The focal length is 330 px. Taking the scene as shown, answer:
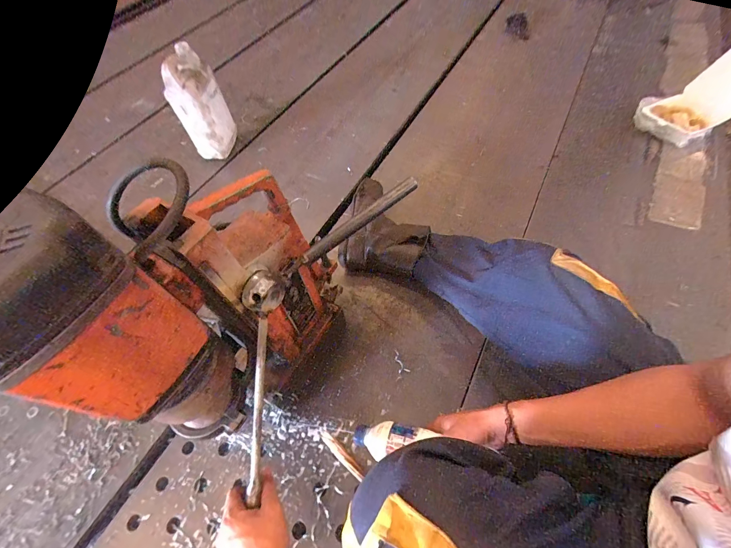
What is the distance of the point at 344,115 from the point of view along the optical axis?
1170 mm

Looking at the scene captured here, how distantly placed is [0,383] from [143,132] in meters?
1.218

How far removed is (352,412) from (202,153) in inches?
38.80

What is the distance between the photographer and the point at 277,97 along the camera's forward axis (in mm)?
1367

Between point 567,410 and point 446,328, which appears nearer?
point 567,410

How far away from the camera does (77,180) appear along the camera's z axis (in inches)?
45.41

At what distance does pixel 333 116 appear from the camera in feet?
4.193

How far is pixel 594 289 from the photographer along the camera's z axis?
0.509m

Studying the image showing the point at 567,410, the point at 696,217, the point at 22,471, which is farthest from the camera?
the point at 696,217

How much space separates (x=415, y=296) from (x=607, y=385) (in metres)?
0.436

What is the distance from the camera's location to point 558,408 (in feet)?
1.399

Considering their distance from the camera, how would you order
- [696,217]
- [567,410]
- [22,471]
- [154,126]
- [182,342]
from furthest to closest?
[154,126] > [696,217] > [22,471] > [567,410] > [182,342]

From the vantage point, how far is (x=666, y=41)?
1.378 m

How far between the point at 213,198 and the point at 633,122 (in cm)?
122.2

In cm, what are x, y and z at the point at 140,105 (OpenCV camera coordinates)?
(-89.3, -66.9, 130.2)

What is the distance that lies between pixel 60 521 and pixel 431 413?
0.725 m

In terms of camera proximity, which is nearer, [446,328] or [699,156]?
[446,328]

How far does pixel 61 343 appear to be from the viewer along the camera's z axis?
259 millimetres

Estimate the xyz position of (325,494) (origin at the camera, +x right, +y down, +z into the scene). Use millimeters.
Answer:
(-73, 406, 602)

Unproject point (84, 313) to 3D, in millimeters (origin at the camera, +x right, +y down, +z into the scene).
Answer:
(-227, 32, 265)

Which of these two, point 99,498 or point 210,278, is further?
point 99,498

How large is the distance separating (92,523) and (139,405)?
48.0 centimetres

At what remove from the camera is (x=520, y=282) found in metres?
0.577
